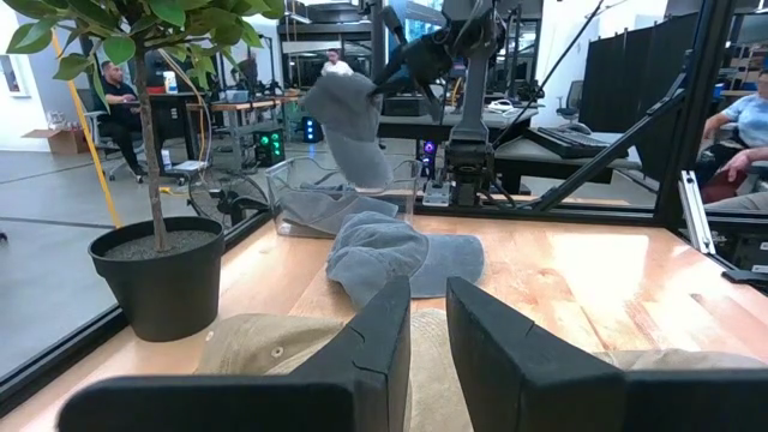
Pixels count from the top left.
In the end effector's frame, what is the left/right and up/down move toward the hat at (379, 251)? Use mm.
left by 21 mm, down by 141 mm
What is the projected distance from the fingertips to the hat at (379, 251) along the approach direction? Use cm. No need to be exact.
~33 cm
